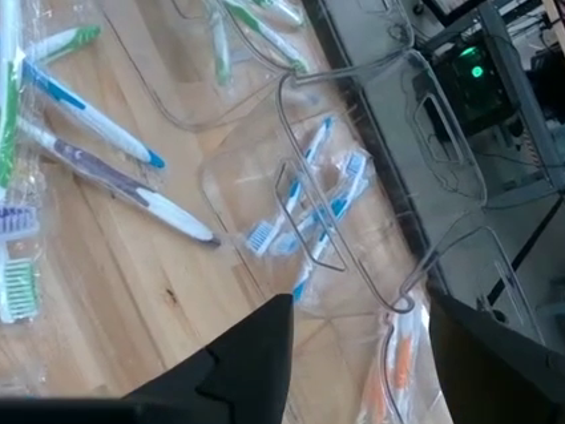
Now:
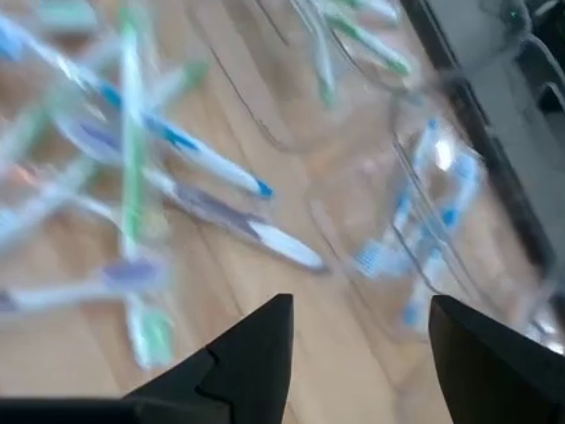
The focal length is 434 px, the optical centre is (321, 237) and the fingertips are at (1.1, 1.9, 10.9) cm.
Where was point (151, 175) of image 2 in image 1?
[27, 126]
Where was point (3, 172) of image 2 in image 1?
out of view
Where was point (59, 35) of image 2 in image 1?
out of view
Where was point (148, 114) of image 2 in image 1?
[28, 63]
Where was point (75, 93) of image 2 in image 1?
out of view
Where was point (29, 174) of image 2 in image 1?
out of view
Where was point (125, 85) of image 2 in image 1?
[2, 27]
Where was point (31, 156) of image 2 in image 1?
out of view
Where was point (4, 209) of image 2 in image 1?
out of view
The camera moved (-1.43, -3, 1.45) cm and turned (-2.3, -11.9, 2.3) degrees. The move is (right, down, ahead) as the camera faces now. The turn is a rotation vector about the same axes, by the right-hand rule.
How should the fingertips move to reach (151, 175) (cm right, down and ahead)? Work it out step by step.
Same point in image 1: (27, 126)
Lens distortion: small
Corrected for the turn = (27, 126) rotated by (2.3, 11.9, -2.3) degrees = (138, 129)
Parallax in y = 129 - 175 = -46 px
Pixels from centre = 129 - 237 = -108 px
Depth = (focal length * move down - pixels from centre * move ahead) / parallax = (434 * (-3) - (-108) * 1.45) / (-46) = (-1302 - (-156.6)) / (-46) = -1145.4 / (-46) = 24.9 cm
Right of the camera = (x - centre x) * depth / focal length = (151 - 321) * 24.9 / 434 = -9.8 cm
Down from the camera = (y - centre y) * depth / focal length = (175 - 237) * 24.9 / 434 = -3.6 cm
From the fingertips = (right, down, depth) - fingertips = (-9.8, -3.6, 24.9) - (1.1, 1.9, 10.9) = (-10.9, -5.5, 14.0) cm
Between the fingers? no
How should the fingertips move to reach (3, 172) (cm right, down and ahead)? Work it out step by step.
Same point in image 1: out of view, so can't triangulate
Depth by eye ≈ 20.8 cm
Right of the camera ≈ -15.4 cm
Down from the camera ≈ -3.2 cm
From the fingertips = (right, down, depth) - fingertips = (-15.4, -3.2, 20.8) - (1.1, 1.9, 10.9) = (-16.5, -5.1, 9.9) cm
Between the fingers? no
